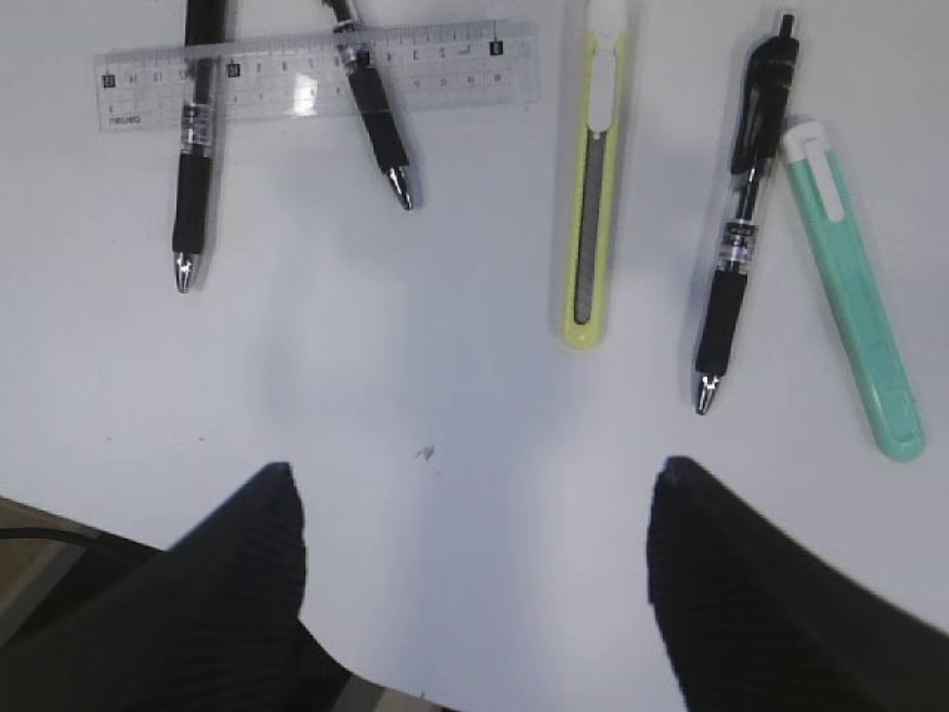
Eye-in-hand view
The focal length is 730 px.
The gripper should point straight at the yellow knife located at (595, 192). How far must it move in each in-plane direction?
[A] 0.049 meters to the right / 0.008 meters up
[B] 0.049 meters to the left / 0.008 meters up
[A] 0.049 meters to the right / 0.008 meters up
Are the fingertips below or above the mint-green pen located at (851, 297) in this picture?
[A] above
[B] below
[B] below
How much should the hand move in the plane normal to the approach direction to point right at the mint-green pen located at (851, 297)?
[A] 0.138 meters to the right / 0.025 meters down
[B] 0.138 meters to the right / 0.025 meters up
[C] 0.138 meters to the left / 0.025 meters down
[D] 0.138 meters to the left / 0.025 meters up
[A] 0.138 meters to the right / 0.025 meters down
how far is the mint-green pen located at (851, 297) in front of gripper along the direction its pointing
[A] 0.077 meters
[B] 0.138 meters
[B] 0.138 meters
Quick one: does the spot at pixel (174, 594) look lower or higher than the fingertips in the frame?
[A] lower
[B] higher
[A] lower
